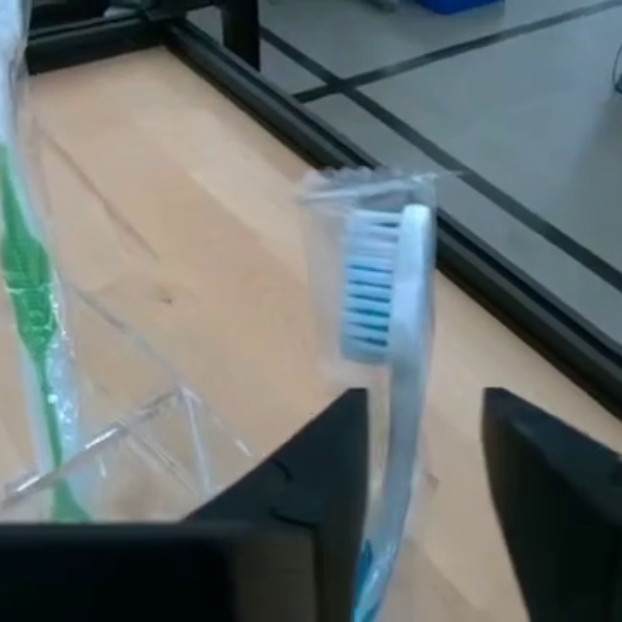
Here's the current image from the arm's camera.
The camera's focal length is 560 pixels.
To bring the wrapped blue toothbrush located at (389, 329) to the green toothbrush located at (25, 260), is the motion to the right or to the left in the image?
Left
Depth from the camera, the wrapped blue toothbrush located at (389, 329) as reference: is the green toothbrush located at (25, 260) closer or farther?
Farther
